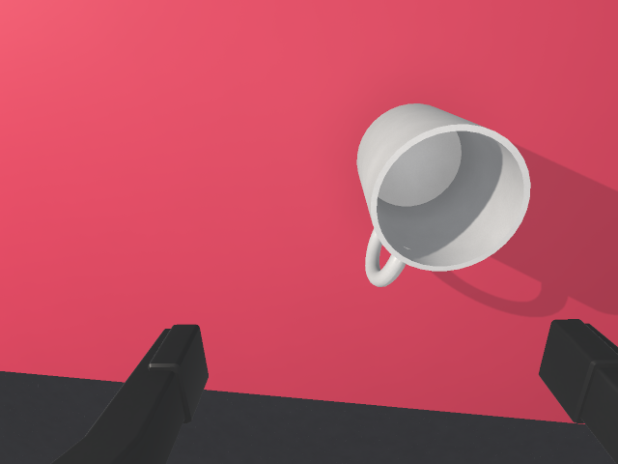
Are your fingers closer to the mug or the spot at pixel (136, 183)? The mug.
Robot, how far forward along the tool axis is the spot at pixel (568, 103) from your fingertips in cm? Roughly 19.5 cm.
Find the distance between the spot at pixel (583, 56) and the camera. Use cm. Roughly 23.6 cm.
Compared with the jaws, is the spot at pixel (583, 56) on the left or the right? Right.
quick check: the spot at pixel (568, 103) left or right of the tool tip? Right.
